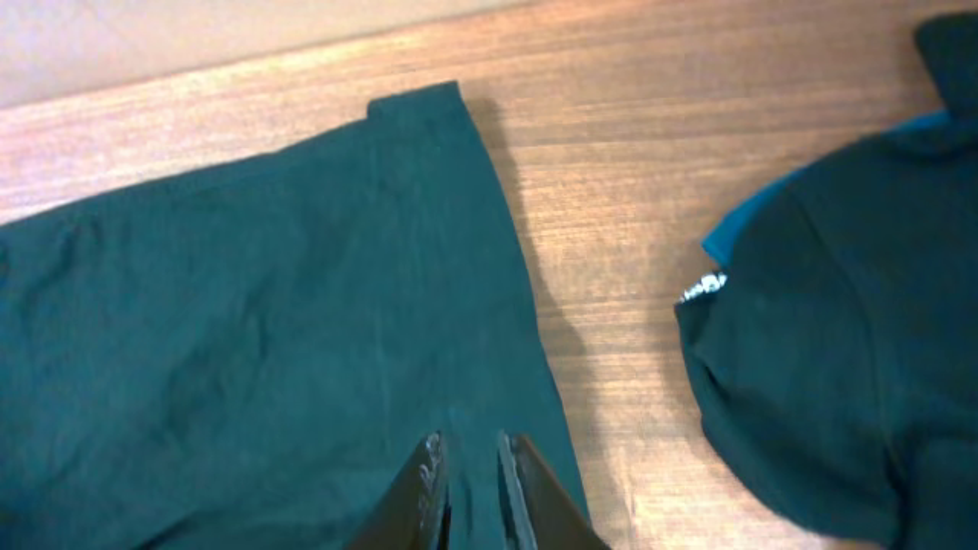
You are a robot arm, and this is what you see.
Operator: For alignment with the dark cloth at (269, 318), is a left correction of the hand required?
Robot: yes
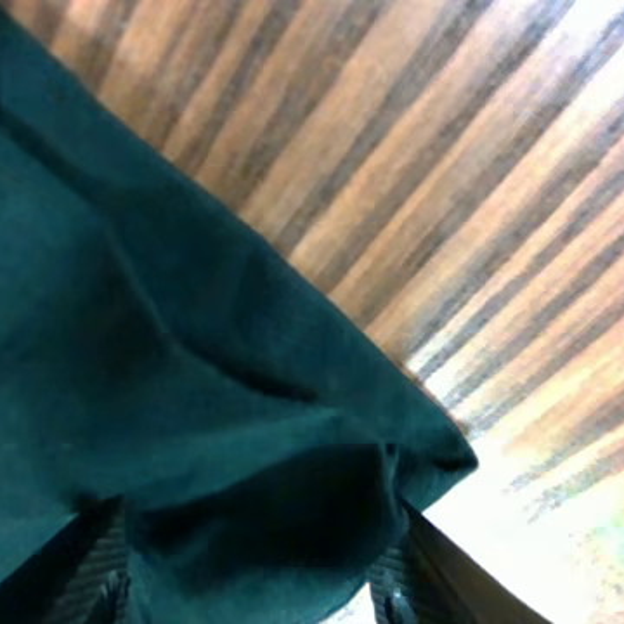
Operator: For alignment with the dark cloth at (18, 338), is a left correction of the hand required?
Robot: yes
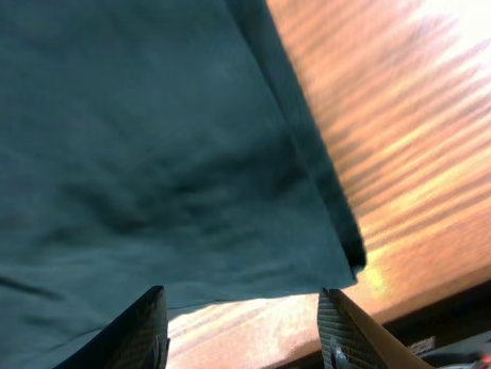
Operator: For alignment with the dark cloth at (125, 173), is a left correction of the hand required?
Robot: yes
